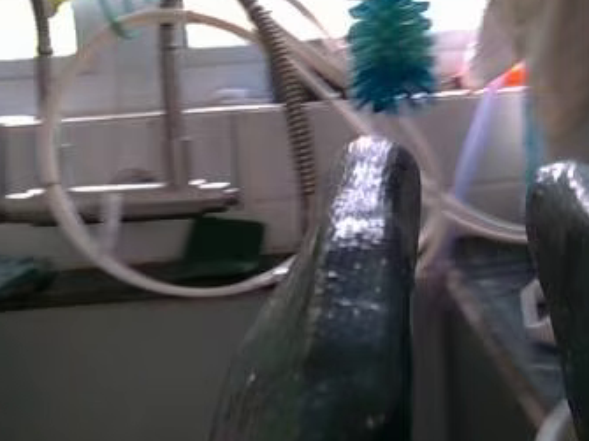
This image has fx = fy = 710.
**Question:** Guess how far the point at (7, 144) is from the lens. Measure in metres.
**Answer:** 0.618m

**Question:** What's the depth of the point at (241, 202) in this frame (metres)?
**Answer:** 0.593m

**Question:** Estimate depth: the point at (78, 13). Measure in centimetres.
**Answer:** 58.0cm

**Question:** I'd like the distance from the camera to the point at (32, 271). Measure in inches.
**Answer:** 23.2in

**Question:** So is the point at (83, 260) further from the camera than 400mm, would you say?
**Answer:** Yes

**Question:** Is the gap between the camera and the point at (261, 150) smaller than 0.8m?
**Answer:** Yes

